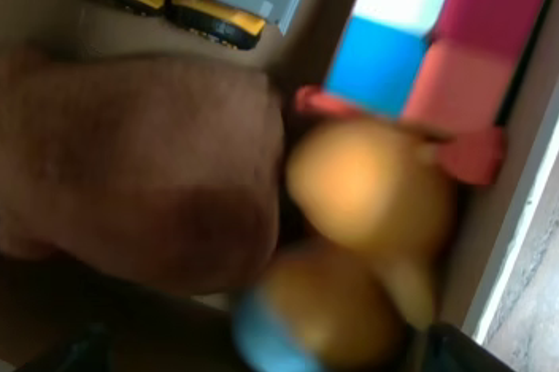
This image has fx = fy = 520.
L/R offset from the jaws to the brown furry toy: Left 1.4 inches
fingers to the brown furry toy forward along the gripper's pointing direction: 2.3 inches
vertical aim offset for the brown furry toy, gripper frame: Up 0.6 inches
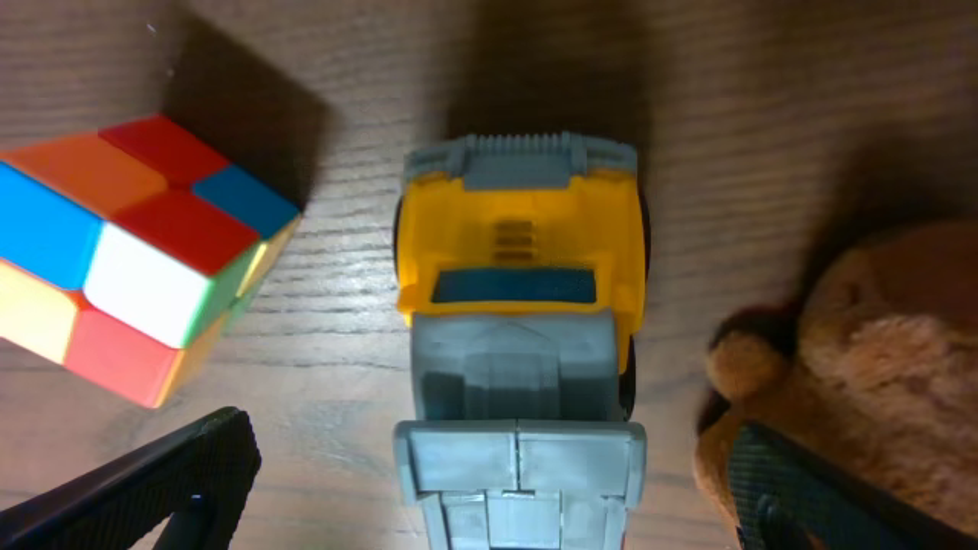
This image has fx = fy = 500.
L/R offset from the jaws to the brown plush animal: Right 3.4 inches
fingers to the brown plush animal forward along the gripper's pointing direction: 0.7 inches
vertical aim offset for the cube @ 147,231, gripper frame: Up 1.4 inches
